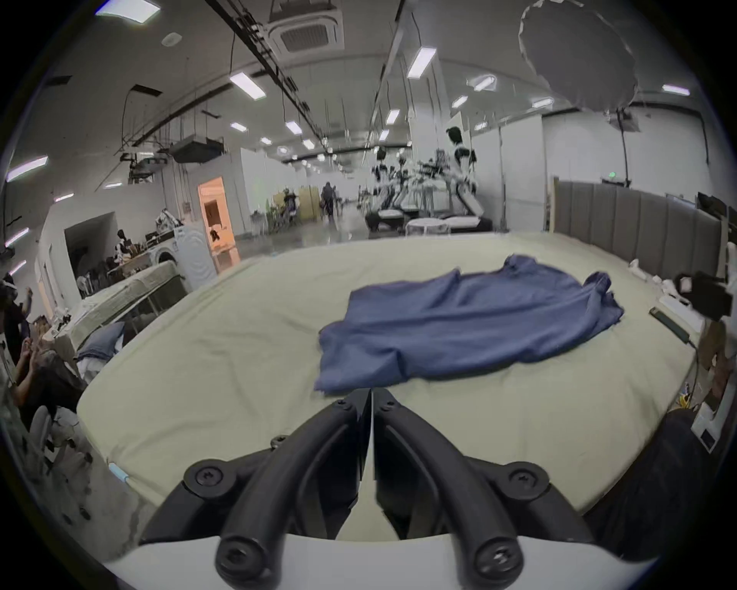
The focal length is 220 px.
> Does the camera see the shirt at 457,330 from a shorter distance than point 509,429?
No.
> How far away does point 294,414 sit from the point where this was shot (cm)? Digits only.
23.2
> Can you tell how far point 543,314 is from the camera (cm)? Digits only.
31.8
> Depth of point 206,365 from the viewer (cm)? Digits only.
31.9
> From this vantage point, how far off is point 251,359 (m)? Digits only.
0.333
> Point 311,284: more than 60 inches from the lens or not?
No.
